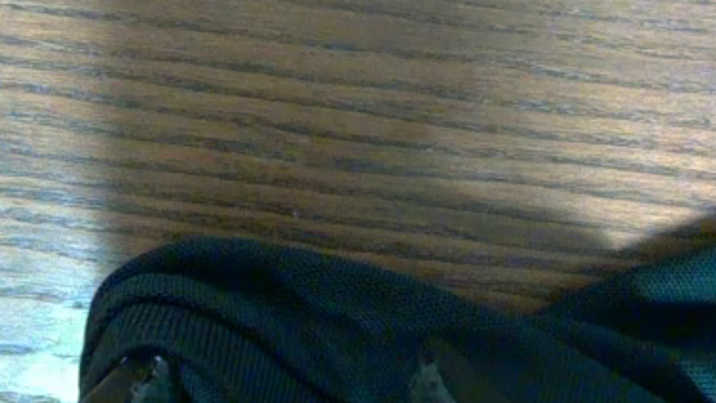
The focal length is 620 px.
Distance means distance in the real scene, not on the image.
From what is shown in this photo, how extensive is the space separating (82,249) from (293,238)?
0.143ft

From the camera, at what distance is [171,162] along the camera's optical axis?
0.402ft

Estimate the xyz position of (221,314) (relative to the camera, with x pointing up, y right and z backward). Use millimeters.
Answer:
(-22, -27, -123)

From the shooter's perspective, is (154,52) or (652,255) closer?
(154,52)

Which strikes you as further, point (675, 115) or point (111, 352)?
point (675, 115)

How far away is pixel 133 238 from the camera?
0.12 metres

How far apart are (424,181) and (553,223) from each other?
0.03 metres

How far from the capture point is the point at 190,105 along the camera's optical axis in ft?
0.40

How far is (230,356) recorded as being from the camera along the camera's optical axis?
12.2 cm

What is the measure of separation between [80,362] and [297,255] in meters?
0.05

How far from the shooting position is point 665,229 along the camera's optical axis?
14.4 cm

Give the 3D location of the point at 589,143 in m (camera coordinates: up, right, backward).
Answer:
(0.013, 0.049, -0.138)

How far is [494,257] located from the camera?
0.14m

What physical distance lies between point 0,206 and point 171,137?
0.04 metres

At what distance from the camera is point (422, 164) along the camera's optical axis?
5.20 inches

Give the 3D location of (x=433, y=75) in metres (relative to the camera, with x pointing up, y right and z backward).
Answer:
(0.026, 0.015, -0.130)

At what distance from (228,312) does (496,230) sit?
2.33 inches

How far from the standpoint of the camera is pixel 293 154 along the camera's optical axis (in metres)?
0.13

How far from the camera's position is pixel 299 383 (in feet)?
0.42

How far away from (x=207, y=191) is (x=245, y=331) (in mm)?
29
